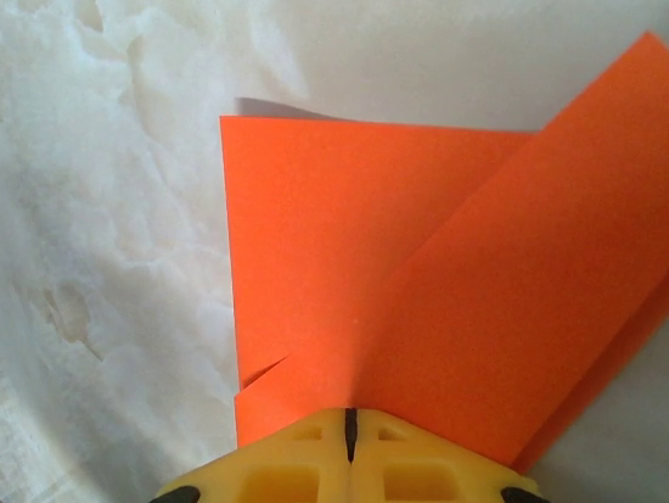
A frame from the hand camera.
Between the surface at (316, 348) and the surface at (242, 201), how far is it? Roughly is fine. 3 cm
Tell me how far into the scene the surface at (78, 278) sits, measured from the camera. Roughly is fine. 17 cm
How far is the surface at (406, 278) from me, looking through this camera? Roughly is fine. 8 cm
How much distance separates the camera from the surface at (527, 218)? Roughly is fine. 6 cm
